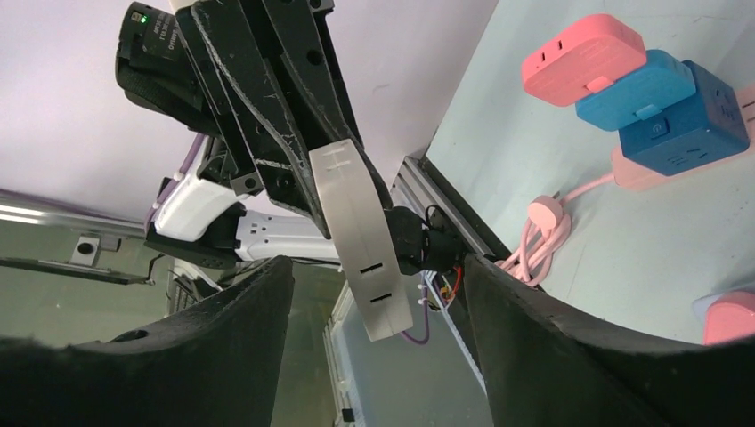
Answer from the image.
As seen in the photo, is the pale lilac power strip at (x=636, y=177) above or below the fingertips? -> above
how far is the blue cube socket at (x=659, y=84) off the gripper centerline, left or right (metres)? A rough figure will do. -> 0.19 metres right
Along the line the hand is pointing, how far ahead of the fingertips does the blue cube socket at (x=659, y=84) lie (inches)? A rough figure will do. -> 6 inches
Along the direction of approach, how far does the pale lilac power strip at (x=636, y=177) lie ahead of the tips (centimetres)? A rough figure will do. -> 17 centimetres
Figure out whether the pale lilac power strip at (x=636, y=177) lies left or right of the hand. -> right
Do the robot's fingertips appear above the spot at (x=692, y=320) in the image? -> yes
